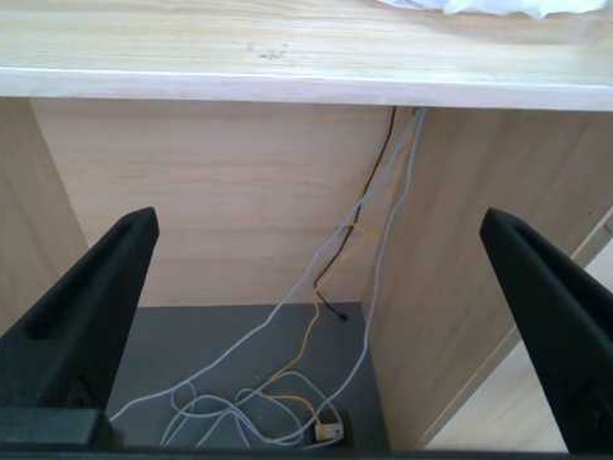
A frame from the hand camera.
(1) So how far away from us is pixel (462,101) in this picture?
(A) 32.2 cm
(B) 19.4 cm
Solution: A
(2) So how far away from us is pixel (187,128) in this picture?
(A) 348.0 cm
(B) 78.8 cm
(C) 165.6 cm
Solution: B
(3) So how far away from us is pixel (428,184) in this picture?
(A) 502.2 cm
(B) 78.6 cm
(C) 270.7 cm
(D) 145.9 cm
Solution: B
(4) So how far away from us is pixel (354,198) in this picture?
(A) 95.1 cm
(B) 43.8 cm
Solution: A
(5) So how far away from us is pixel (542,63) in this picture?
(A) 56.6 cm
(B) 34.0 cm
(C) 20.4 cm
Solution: B
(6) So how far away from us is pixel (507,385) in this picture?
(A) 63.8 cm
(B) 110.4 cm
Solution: A
